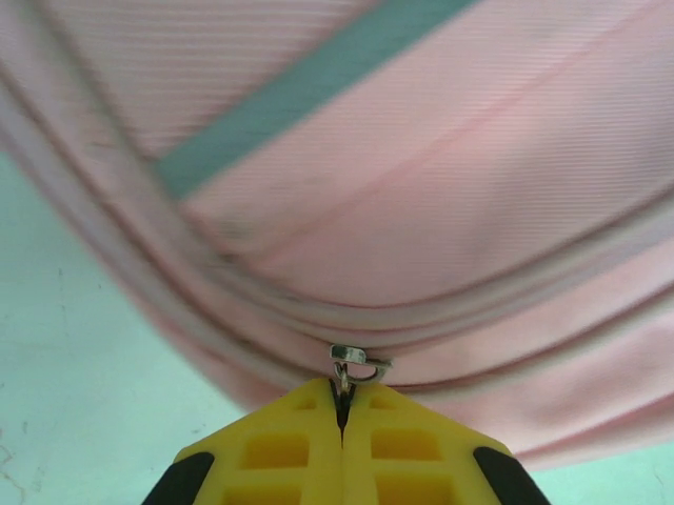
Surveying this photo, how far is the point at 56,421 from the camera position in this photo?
216 millimetres

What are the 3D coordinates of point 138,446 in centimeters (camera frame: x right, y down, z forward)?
(-10.4, 10.2, 21.4)

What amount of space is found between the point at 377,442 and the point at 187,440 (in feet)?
0.580

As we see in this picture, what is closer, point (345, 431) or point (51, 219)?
point (345, 431)

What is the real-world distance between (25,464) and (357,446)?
0.243 metres

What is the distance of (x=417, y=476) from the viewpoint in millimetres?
58

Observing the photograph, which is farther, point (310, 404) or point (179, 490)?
point (310, 404)

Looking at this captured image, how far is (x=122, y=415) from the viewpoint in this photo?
214mm

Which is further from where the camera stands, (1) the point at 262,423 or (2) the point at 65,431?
(2) the point at 65,431

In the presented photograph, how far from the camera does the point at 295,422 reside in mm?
73

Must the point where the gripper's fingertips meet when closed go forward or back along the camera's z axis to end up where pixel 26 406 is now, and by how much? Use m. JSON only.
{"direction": "forward", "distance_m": 0.123}

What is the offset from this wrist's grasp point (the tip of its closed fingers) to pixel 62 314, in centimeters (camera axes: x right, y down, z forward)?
(-14.4, -0.3, 11.9)

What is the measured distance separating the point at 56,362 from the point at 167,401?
6.3cm

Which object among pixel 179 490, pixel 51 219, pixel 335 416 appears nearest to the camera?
pixel 179 490

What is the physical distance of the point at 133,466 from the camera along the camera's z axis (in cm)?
21.5

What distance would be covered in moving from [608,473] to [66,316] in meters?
0.281

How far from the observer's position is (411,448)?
72 mm

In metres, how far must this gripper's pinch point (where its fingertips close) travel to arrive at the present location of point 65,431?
0.199

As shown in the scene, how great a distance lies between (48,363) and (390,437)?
0.711 ft

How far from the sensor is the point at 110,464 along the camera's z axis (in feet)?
0.707

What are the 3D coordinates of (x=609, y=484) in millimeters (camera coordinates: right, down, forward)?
(131, 113, 198)

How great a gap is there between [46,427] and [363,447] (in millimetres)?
228

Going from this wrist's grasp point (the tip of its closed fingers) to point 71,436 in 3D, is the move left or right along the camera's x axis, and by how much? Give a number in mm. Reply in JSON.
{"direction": "left", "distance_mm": 142}

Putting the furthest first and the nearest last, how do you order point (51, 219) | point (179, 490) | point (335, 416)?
point (51, 219)
point (335, 416)
point (179, 490)

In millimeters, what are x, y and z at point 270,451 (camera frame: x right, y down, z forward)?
(-12, 35, 72)

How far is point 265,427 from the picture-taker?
0.071 m

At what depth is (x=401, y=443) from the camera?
0.235 feet
